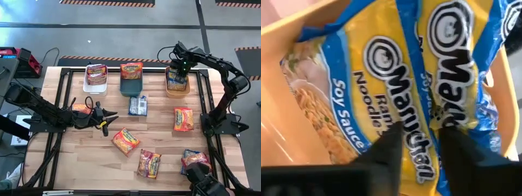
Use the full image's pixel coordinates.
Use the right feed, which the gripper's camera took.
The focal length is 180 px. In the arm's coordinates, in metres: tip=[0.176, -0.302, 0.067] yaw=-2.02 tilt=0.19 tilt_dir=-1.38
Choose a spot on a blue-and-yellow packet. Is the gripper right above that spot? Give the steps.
Blue-and-yellow packet: pixel (423, 116)
Going straight down, the gripper lands at: (422, 128)
Offset right in the image ≈ -0.002 m
Offset up in the image ≈ 0.010 m
Image right, in the arm's axes = (cos(yaw), sin(yaw)) = (cos(-2.02), sin(-2.02)) = (-0.434, -0.901)
Image up, in the arm's axes = (-sin(yaw), cos(yaw)) = (0.901, -0.434)
Move = offset right × image right + offset up × image up = -0.002 × (-0.434, -0.901) + 0.010 × (0.901, -0.434) = (0.010, -0.003) m
Target = tip + move = (0.176, -0.302) + (0.010, -0.003) = (0.186, -0.305) m
Distance to move = √(0.010² + (-0.003)²) = 0.010 m
Lined up (within 0.02 m)? 0.010 < 0.02, so yes
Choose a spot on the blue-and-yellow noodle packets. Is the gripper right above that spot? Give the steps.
Blue-and-yellow noodle packets: pixel (391, 71)
Going straight down, the gripper lands at: (422, 128)
Offset right in the image ≈ -0.018 m
Offset up in the image ≈ 0.036 m
Image right, in the arm's axes = (cos(yaw), sin(yaw)) = (cos(-2.02), sin(-2.02)) = (-0.434, -0.901)
Image up, in the arm's axes = (-sin(yaw), cos(yaw)) = (0.901, -0.434)
Move = offset right × image right + offset up × image up = -0.018 × (-0.434, -0.901) + 0.036 × (0.901, -0.434) = (0.040, 0.001) m
Target = tip + move = (0.176, -0.302) + (0.040, 0.001) = (0.216, -0.301) m
Distance to move = √(0.040² + 0.001²) = 0.040 m
Lined up (within 0.02 m)? 0.040 ≥ 0.02, so no
